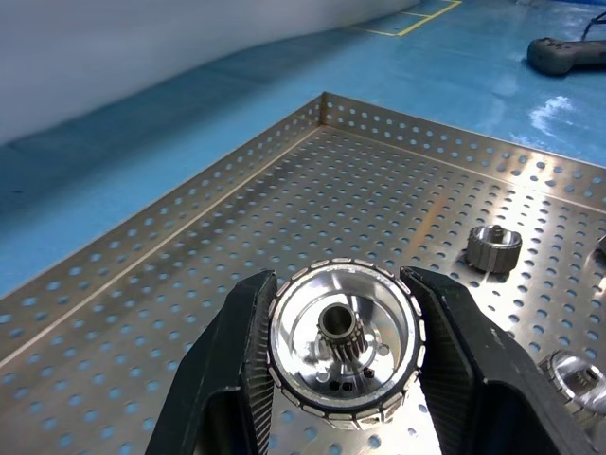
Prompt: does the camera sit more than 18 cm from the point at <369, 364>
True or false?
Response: false

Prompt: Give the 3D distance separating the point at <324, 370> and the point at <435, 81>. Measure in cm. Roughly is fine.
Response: around 55 cm

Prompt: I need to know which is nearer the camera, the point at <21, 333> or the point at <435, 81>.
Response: the point at <21, 333>

